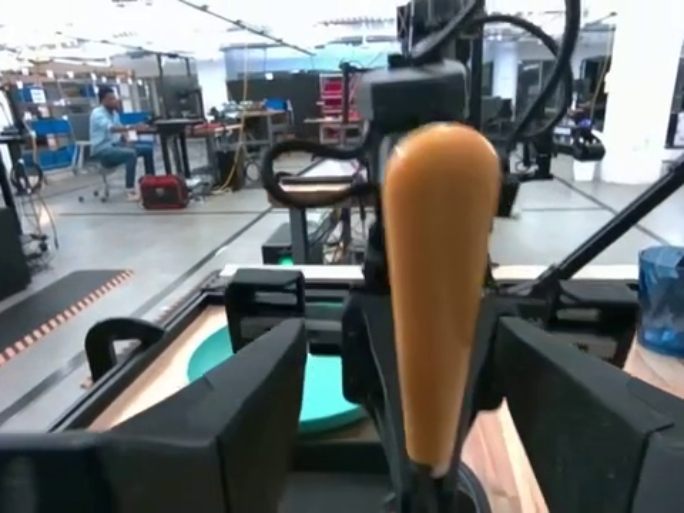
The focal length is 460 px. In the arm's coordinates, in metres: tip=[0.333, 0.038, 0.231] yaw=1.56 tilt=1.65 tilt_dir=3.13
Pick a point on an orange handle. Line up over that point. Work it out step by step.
Orange handle: at (442, 177)
Spot straight below the gripper: (407, 359)
Gap right in the picture ≈ 0.004 m
Gap up in the picture ≈ -0.022 m, after correcting for the viewing angle (in raw pixels, the point is above the landing spot)
Picture right, in the arm's axes = (cos(yaw), sin(yaw)) = (cos(1.56), sin(1.56)) = (0.011, 1.000)
Picture up, in the arm's axes = (-sin(yaw), cos(yaw)) = (-1.000, 0.011)
Move = gap right × picture right + gap up × picture up = 0.004 × (0.011, 1.000) + (-0.022) × (-1.000, 0.011) = (0.022, 0.004) m
Goal = tip + move = (0.333, 0.038) + (0.022, 0.004) = (0.355, 0.042) m
Distance to move = √(0.022² + 0.004²) = 0.022 m
Already lined up (within 0.02 m)? 0.022 ≥ 0.02, so no
